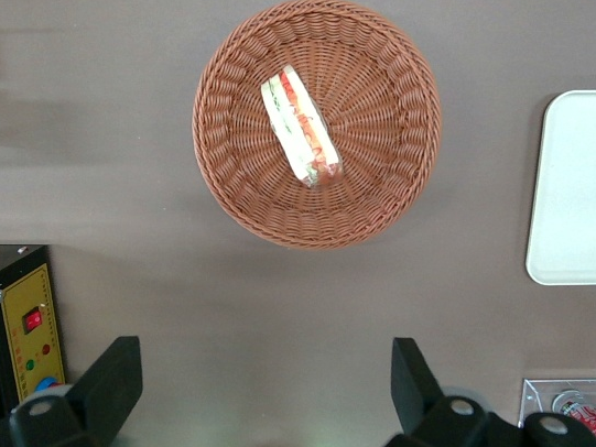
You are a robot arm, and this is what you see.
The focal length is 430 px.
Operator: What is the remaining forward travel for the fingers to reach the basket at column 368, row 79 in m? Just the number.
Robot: 0.394
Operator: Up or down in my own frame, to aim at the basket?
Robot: up
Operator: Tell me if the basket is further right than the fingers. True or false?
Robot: true
